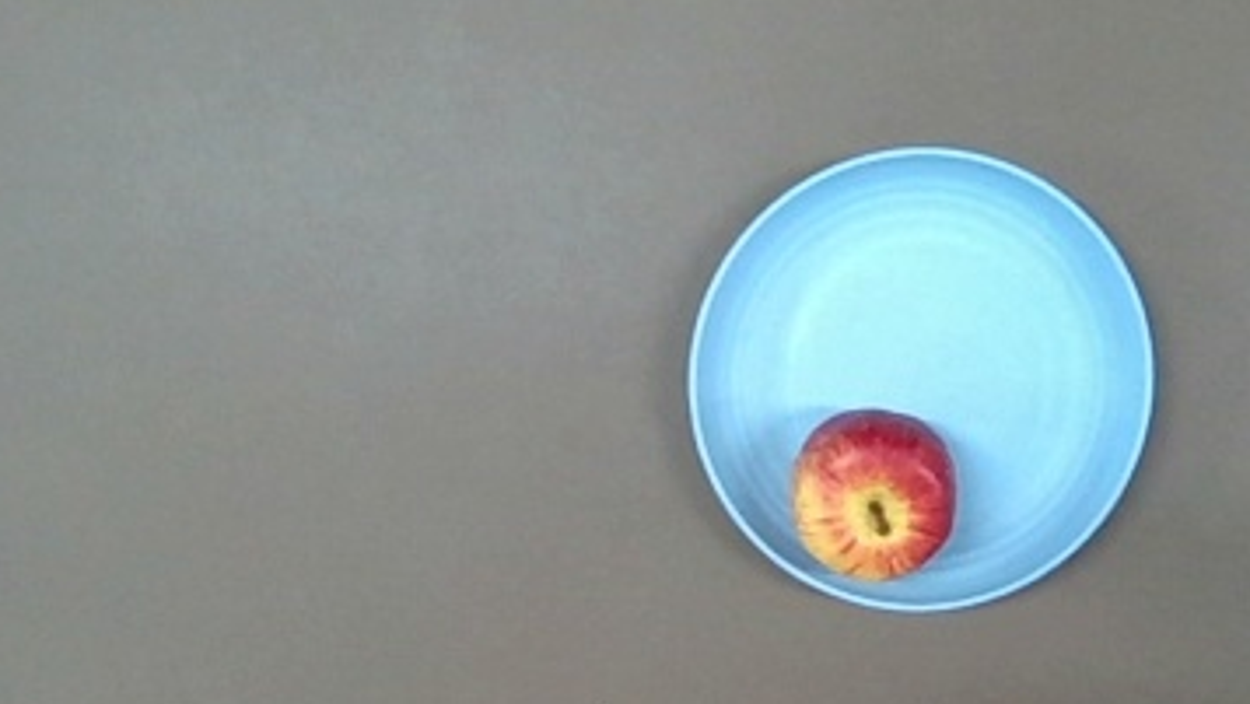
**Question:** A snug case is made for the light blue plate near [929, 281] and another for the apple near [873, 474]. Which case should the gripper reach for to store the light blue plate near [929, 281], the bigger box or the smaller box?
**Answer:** The bigger box.

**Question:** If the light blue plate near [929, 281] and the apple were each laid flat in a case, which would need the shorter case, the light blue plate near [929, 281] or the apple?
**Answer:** The apple.

